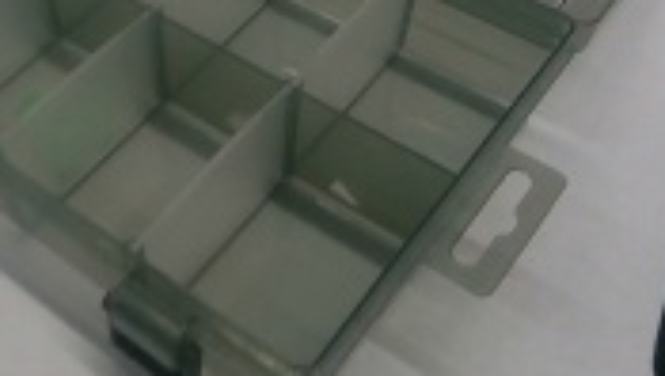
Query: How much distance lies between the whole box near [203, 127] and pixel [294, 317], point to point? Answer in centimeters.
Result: In the real scene, the whole box near [203, 127] and pixel [294, 317] are separated by 7.0 cm, point to point.
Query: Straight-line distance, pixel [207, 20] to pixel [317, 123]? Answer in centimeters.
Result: As the crow flies, pixel [207, 20] to pixel [317, 123] is 6.2 cm.
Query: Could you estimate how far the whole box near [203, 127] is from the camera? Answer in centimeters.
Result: From the look of it, the whole box near [203, 127] is 25.7 cm from the camera.
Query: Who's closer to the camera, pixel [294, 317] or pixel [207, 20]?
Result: Between pixel [294, 317] and pixel [207, 20], the one that comes first in depth is pixel [294, 317].
